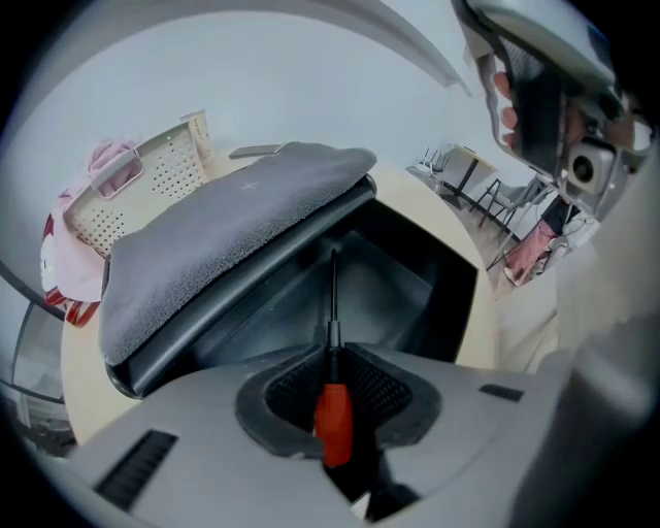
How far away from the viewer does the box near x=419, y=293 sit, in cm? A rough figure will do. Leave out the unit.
16
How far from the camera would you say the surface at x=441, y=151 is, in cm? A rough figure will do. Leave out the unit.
140
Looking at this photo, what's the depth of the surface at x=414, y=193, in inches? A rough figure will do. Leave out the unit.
11
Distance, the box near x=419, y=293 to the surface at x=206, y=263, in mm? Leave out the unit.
185
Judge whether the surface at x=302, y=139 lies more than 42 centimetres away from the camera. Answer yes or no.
yes
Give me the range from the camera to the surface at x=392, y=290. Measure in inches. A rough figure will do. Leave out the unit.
6
